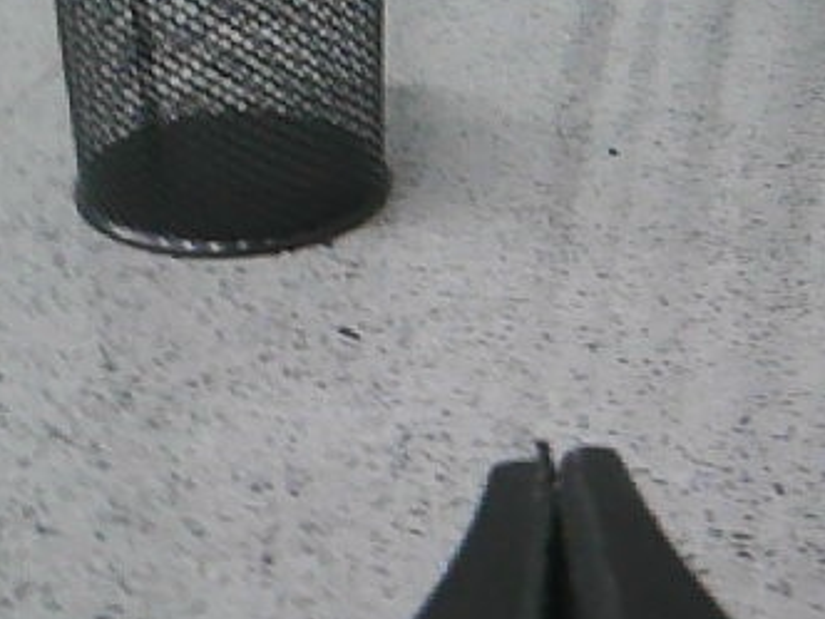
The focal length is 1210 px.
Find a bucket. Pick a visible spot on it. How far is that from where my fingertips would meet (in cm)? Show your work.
Where the fingertips would meet: pixel (565, 548), depth ≈ 11.7 cm
Bucket: pixel (217, 16), depth ≈ 26.8 cm
Forward = object depth − fingertip depth = 26.8 − 11.7 = 15.1 cm
Right of the fingertips ≈ -7.6 cm
Down from the fingertips ≈ -7.6 cm
Straight-line distance = √(forward² + right² + down²) = √(15.1² + (-7.6)² + (-7.6)²) = 18.5 cm
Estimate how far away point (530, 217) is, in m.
0.325
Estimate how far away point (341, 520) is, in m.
0.219
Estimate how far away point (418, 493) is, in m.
0.226
